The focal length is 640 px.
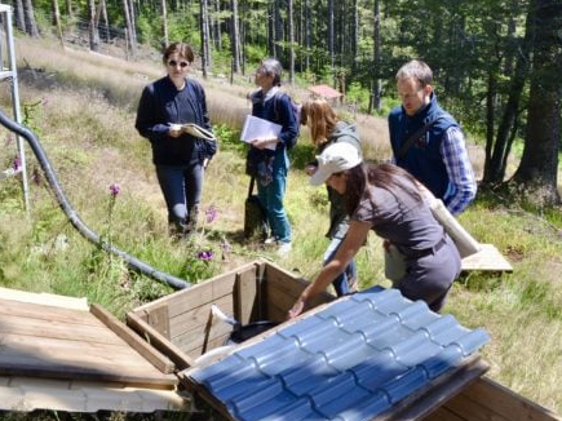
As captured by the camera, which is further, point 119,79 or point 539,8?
point 119,79

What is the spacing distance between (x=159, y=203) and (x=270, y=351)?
4.57 m

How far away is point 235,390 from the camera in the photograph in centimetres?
267

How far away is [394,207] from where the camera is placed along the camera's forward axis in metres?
3.28

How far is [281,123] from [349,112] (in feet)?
53.5

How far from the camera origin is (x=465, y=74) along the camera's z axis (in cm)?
1147

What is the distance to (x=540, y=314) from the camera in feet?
18.3

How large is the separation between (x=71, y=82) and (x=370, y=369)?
39.4ft

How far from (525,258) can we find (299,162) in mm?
5549

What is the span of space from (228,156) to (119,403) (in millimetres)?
7396

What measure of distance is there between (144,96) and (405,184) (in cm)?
257

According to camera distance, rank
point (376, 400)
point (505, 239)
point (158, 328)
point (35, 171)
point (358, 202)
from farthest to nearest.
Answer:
point (505, 239), point (35, 171), point (158, 328), point (358, 202), point (376, 400)

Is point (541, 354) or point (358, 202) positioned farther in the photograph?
point (541, 354)

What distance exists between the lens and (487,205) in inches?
418

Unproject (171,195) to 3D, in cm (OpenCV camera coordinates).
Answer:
(-91, -12, 537)

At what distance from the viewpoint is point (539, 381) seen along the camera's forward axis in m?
4.21

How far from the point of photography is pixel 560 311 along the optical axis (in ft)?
18.8

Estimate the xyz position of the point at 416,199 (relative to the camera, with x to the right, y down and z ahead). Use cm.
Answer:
(72, -6, 339)

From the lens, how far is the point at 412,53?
39.5 feet

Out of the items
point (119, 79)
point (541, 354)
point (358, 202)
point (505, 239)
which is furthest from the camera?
point (119, 79)

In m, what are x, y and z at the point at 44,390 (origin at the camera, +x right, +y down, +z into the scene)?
(-0.93, 0.71, 2.60)

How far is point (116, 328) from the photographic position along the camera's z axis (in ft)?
11.6

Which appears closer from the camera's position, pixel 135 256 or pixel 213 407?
pixel 213 407
